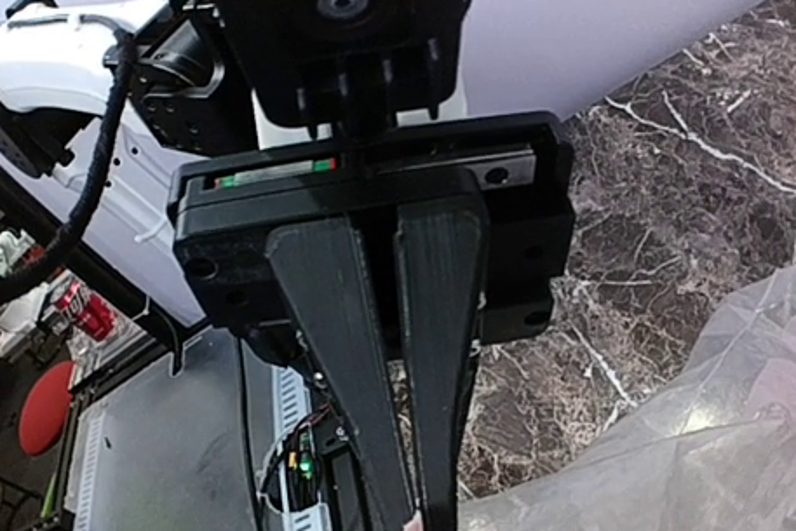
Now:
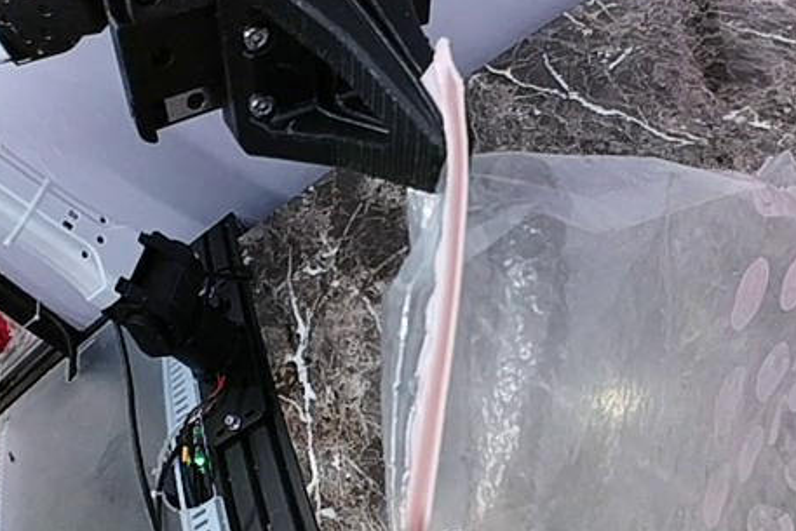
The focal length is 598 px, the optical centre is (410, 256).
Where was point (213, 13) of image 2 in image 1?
moved
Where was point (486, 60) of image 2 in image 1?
[606, 92]
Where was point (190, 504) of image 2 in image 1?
[293, 507]
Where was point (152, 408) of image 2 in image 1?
[261, 411]
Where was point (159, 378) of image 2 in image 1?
[269, 382]
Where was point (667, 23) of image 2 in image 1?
[785, 68]
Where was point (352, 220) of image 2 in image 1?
hidden
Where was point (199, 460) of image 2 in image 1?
[304, 466]
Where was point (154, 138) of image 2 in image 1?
moved
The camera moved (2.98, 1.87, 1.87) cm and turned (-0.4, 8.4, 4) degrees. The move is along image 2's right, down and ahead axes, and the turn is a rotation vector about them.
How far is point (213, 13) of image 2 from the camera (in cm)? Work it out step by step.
In image 1: it moved, so can't triangulate
Depth by eye ≈ 14.5 cm
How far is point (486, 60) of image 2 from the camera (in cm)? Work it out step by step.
In image 1: (606, 92)
Lens distortion: too large to triangulate
Depth by eye ≈ 71.7 cm
